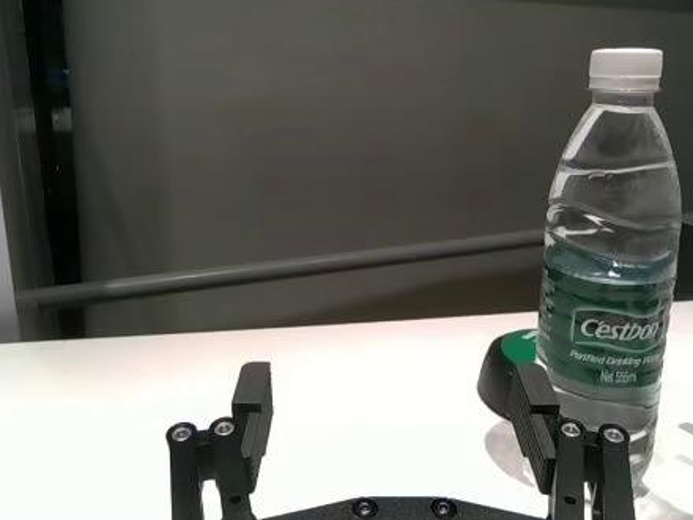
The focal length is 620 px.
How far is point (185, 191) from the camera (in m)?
0.869
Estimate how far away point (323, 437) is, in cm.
36.7
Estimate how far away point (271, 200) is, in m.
0.919
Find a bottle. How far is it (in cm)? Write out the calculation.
Pixel: (611, 234)
Opposite edges: (544, 257), (674, 270)
Size in pixels = sqrt((674 - 544)^2 + (270 - 257)^2) = 131 px
Real size: about 5.9 cm
Distance from the camera = focal length * real size / size in pixels = 620 * 5.9 / 131 = 27.9 cm
